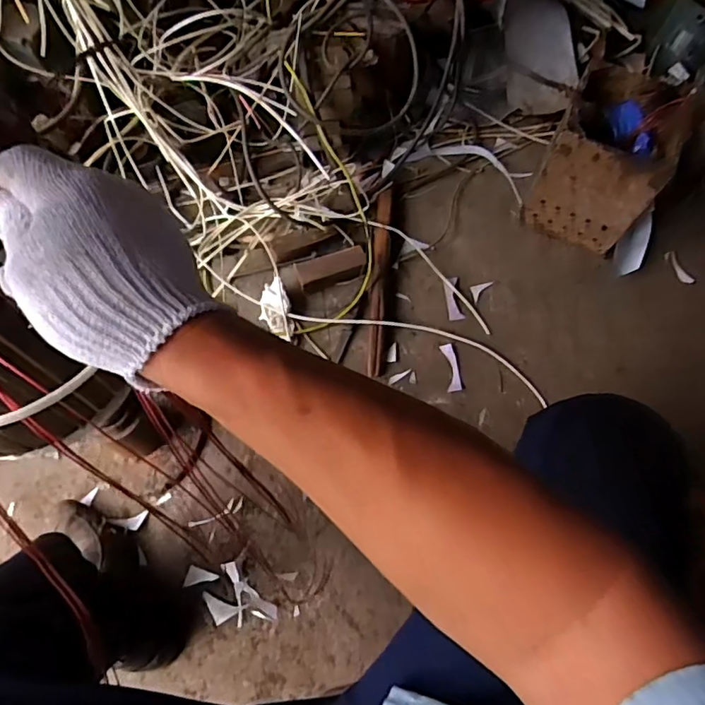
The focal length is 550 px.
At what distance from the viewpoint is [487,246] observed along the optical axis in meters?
1.098

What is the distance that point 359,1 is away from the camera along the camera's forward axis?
955mm

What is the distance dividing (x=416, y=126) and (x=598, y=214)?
1.339ft

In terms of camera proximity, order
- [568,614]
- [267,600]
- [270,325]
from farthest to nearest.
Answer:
1. [270,325]
2. [267,600]
3. [568,614]

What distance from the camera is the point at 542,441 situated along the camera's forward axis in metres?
0.540

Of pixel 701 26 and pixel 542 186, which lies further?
pixel 701 26

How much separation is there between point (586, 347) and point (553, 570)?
0.824 metres

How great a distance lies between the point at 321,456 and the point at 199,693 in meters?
0.716

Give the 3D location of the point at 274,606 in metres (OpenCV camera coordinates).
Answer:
(-0.117, 0.381, 0.823)

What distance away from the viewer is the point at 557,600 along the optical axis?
0.239 m

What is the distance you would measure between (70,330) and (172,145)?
87.1 centimetres

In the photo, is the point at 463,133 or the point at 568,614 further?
the point at 463,133

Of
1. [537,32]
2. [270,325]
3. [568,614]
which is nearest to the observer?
[568,614]

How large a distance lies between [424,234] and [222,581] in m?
0.719

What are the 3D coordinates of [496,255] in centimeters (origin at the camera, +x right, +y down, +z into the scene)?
(28.7, -19.3, 108.9)

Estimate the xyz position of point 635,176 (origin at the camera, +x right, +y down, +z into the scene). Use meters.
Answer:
(0.467, -0.290, 0.905)

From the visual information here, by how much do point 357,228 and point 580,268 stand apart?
0.434 meters

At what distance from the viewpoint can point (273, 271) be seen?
101.1 cm

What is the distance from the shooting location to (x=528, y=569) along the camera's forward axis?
0.241 metres

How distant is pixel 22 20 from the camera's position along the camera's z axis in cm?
88.9

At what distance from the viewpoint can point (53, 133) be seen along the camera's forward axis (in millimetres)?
1019

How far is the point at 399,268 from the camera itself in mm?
1043

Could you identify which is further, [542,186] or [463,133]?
[463,133]
